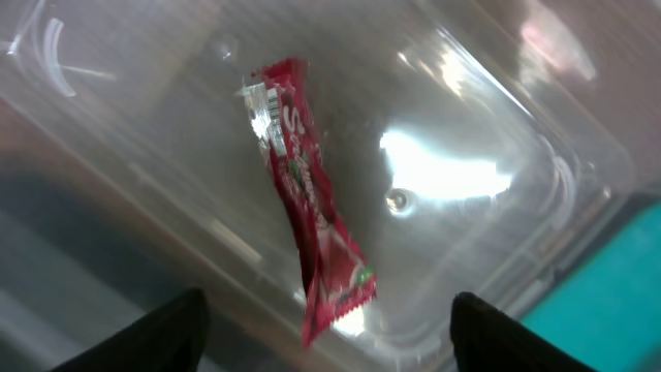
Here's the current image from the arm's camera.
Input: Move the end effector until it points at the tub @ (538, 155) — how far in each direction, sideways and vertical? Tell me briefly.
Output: The move is 0.112 m right and 0.009 m up.
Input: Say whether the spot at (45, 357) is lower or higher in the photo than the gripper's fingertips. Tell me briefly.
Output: In the photo, the spot at (45, 357) appears lower than the gripper's fingertips.
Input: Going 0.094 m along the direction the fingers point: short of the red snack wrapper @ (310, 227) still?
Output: no
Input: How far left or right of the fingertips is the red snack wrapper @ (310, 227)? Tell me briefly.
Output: 0.008 m left to line up with the red snack wrapper @ (310, 227).
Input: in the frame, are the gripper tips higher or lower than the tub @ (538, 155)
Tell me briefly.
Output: In the frame, the gripper tips appear lower than the tub @ (538, 155).
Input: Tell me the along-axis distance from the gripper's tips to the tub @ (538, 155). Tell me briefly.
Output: 0.098 m ahead.
